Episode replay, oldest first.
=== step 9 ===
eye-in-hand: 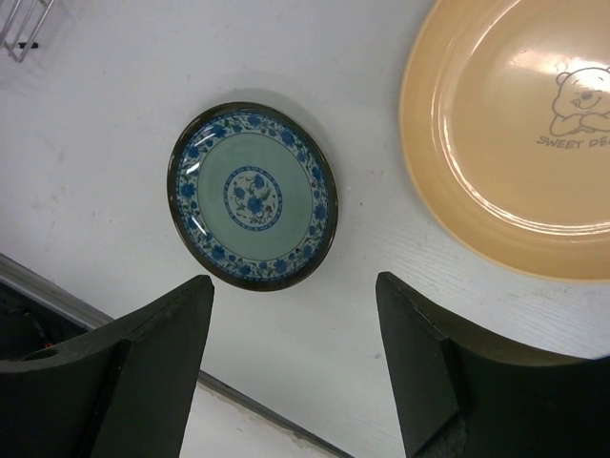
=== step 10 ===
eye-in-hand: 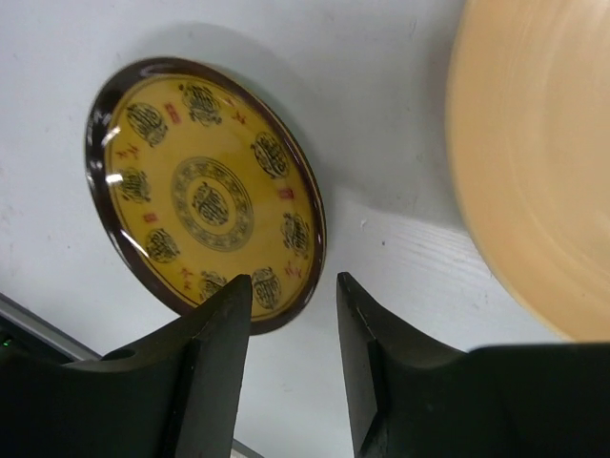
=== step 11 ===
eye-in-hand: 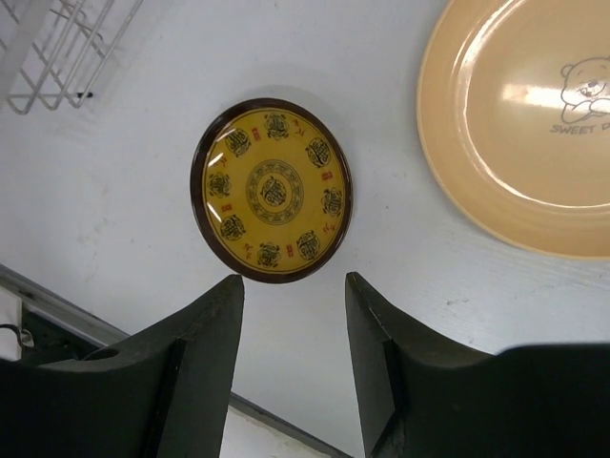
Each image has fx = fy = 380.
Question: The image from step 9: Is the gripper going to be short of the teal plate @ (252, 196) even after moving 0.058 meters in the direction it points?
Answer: Yes

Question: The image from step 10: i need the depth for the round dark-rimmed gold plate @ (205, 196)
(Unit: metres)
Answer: About 0.204 meters from the camera.

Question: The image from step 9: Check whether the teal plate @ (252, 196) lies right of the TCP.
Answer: No

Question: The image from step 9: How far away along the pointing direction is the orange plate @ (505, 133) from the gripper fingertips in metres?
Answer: Roughly 0.107 meters ahead of the tips.

